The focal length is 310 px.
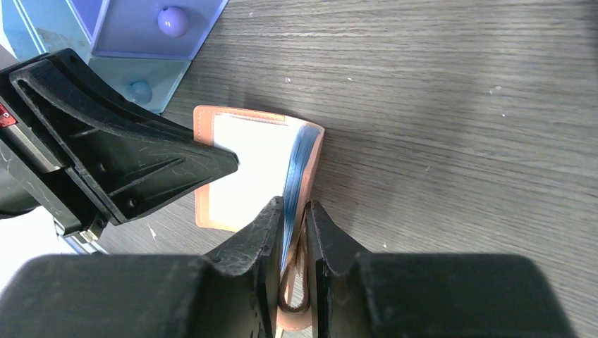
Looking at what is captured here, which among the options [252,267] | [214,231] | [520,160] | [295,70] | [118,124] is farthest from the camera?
[214,231]

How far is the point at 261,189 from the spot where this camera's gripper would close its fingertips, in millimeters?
63

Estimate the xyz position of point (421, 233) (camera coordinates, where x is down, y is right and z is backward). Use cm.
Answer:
(3.6, 6.8, -17.1)

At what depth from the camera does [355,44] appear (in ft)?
0.55

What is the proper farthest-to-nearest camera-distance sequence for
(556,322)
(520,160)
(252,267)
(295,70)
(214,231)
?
(214,231)
(295,70)
(520,160)
(252,267)
(556,322)

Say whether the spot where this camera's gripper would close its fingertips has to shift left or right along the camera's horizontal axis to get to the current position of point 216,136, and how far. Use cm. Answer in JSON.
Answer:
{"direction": "left", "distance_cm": 5.1}

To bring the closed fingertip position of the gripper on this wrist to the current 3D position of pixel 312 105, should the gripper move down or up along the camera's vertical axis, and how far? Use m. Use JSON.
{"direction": "up", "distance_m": 0.058}

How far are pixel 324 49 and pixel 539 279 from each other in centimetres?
17.0

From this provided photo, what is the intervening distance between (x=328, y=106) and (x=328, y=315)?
0.14m

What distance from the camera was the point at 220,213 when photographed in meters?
0.22

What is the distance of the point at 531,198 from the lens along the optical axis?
0.447ft

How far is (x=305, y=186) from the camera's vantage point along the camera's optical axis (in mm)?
147

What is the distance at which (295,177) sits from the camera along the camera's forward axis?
0.488 ft

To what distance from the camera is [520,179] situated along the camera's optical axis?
13.7 cm

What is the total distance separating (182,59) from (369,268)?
9.88 inches

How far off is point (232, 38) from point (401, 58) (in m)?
0.13

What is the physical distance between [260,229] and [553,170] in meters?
0.13

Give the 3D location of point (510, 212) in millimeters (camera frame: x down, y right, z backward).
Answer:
(20, 99, -143)

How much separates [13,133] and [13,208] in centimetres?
5.7

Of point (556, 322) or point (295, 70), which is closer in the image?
point (556, 322)

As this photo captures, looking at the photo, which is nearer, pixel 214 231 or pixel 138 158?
pixel 138 158

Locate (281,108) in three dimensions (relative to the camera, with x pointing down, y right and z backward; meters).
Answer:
(-0.042, -0.013, -0.209)

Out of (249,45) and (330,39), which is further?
(249,45)

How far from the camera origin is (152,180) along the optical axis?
0.19 meters

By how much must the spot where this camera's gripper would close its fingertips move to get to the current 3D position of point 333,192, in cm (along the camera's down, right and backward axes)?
(-0.2, 2.5, -5.0)

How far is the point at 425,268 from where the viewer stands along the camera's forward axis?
0.03 meters

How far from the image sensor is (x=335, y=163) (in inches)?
7.64
